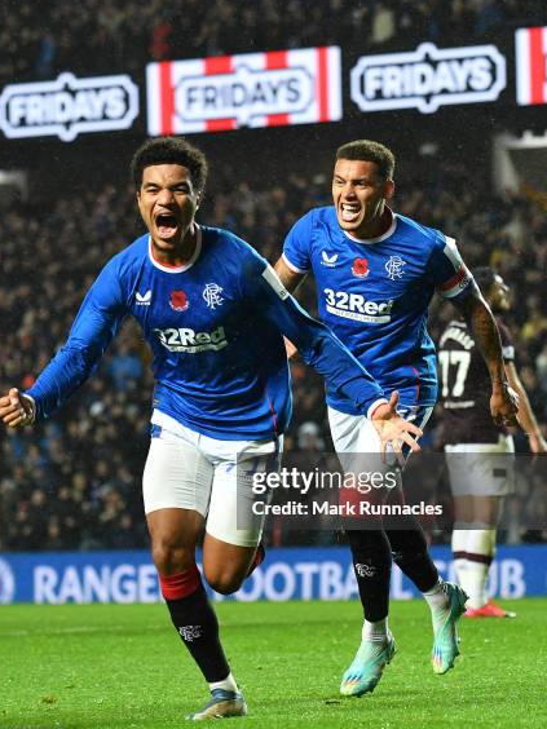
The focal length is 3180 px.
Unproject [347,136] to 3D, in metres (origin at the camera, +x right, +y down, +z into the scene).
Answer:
(0.86, -2.65, 36.94)

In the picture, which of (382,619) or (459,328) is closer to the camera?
(382,619)

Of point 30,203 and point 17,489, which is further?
point 30,203

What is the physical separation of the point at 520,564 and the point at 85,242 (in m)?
15.8

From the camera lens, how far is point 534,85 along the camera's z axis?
3269cm

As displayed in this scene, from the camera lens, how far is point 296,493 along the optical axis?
2016cm

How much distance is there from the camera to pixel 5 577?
3195 centimetres

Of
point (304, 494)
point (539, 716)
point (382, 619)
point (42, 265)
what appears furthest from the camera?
point (42, 265)

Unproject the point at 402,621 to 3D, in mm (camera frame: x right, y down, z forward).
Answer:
(823, 1634, 20224)

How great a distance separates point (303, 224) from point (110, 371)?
24.5 meters

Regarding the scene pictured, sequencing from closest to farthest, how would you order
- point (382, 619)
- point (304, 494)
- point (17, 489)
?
point (382, 619) → point (304, 494) → point (17, 489)

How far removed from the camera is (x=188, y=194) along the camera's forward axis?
10.6 metres

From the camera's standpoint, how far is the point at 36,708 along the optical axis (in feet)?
38.4

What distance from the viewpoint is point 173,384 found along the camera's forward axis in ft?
36.4

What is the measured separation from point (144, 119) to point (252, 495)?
25.4 meters

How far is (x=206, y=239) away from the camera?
35.8 ft

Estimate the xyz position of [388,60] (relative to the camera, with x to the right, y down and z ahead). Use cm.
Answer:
(122, -324, 3378)

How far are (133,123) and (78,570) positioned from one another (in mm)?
6892

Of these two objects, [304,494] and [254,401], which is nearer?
[254,401]

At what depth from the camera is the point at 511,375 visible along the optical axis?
18.4 metres

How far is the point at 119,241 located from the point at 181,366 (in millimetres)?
31498

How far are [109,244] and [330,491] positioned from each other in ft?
94.6

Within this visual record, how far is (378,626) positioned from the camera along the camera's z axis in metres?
12.1
